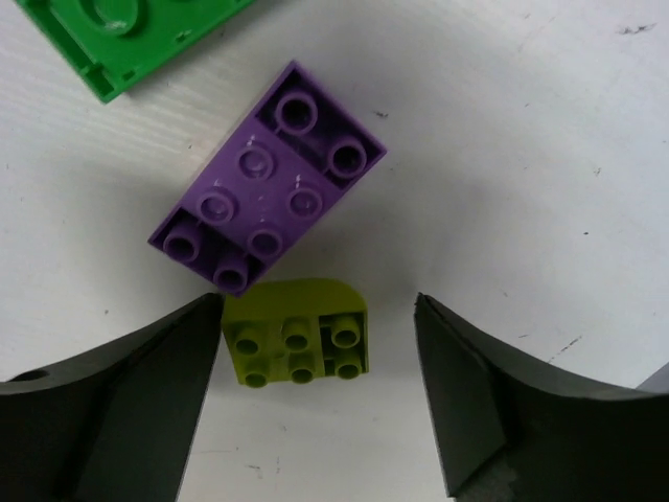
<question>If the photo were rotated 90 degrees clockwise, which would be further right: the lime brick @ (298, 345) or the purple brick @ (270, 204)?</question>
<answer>The purple brick.</answer>
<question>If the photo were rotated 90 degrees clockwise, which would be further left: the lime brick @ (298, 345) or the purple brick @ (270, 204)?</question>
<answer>The lime brick.</answer>
